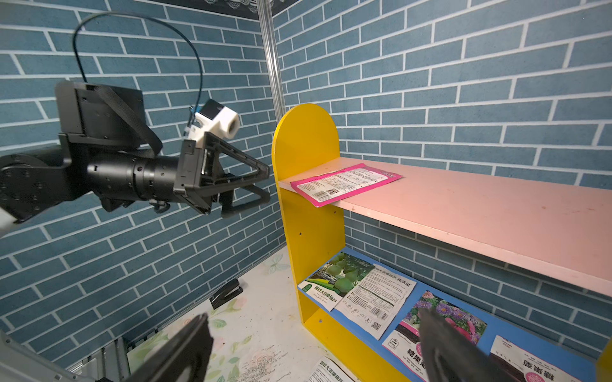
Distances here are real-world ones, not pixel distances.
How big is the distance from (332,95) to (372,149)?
215mm

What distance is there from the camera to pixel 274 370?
520 millimetres

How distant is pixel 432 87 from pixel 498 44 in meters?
0.124

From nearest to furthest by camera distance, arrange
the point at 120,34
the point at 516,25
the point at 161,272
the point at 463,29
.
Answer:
1. the point at 516,25
2. the point at 463,29
3. the point at 120,34
4. the point at 161,272

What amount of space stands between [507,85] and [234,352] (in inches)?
33.57

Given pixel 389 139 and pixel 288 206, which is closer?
pixel 288 206

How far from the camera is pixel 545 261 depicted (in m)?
0.187

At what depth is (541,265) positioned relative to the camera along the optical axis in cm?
18.8

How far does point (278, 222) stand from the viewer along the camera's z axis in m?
1.010

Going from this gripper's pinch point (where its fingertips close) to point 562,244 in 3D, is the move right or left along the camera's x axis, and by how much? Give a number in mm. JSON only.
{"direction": "right", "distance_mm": 240}

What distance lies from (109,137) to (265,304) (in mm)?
606

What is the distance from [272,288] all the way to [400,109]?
26.13 inches

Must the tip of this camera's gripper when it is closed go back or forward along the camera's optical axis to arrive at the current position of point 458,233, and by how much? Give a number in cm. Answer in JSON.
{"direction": "forward", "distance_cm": 13.6}

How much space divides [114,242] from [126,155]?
0.501 metres

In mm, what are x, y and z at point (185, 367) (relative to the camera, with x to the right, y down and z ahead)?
(-48, 61, 82)

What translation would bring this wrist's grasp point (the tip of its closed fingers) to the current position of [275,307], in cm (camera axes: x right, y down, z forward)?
(-10.8, 27.5, 58.8)

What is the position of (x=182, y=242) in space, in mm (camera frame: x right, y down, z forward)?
(-430, 141, 727)

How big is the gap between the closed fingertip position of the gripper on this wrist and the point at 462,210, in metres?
0.268

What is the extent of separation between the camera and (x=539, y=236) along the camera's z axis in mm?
217

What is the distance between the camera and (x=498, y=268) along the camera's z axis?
1.789 feet

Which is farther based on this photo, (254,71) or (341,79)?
(254,71)

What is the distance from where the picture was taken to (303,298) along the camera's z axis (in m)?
0.582

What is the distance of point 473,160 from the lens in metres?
0.509

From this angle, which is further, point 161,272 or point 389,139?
point 161,272

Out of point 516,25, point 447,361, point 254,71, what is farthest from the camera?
point 254,71

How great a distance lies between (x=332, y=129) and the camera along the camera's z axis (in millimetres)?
521

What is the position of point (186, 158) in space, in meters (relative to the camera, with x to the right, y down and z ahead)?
(-0.144, -0.044, 0.253)
